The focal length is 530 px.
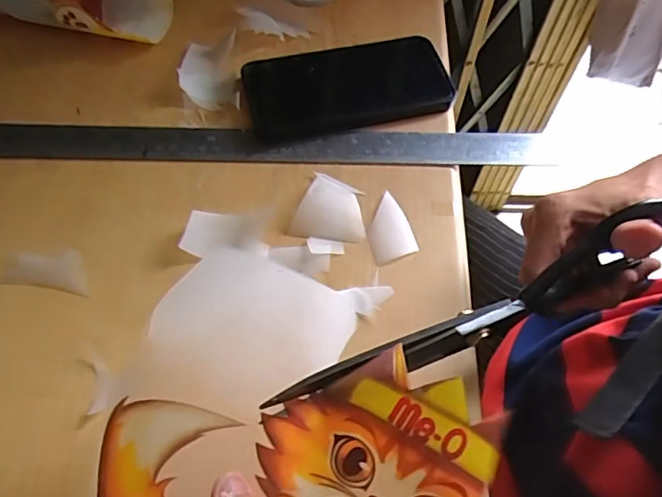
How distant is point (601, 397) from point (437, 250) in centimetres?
14.0

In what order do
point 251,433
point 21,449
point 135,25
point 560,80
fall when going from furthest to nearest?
point 560,80 > point 135,25 > point 21,449 > point 251,433

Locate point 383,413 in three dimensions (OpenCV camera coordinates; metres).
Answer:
(0.023, 0.070, 0.226)

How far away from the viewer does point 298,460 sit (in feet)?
0.762

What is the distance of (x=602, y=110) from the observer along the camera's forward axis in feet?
4.667

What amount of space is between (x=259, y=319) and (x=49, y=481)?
146 millimetres

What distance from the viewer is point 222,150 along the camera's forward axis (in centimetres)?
38.1

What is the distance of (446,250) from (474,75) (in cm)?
66.9

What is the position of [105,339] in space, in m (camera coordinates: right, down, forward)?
(-0.131, 0.053, 0.316)

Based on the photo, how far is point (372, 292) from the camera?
332mm

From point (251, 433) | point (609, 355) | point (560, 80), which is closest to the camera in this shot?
point (251, 433)

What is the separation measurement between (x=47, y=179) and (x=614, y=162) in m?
1.479

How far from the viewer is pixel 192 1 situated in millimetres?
452

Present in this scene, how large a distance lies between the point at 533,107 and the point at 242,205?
76.6 centimetres

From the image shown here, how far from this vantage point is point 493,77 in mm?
940

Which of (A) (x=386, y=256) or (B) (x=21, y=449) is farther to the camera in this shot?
(A) (x=386, y=256)

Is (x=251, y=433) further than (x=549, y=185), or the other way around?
(x=549, y=185)

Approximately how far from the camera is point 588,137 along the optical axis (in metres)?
1.441

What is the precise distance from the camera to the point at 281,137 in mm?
386

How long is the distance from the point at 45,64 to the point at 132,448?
323mm

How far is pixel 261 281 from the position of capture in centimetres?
24.8

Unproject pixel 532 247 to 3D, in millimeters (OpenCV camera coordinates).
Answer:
(118, -1, 304)

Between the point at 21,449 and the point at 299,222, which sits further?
the point at 299,222
